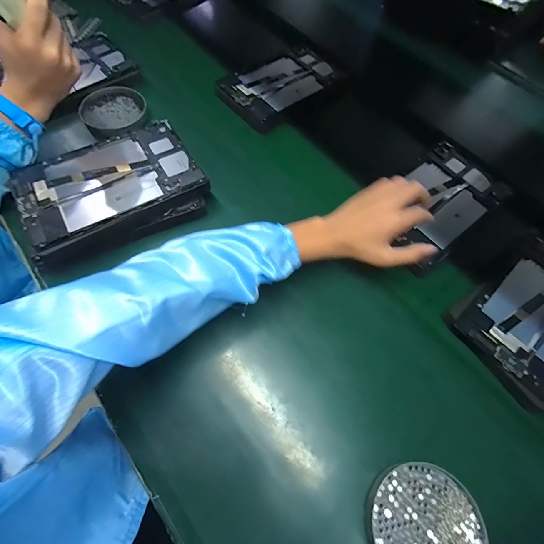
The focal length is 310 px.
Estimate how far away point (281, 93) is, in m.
0.615
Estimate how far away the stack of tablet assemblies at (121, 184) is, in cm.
46.2
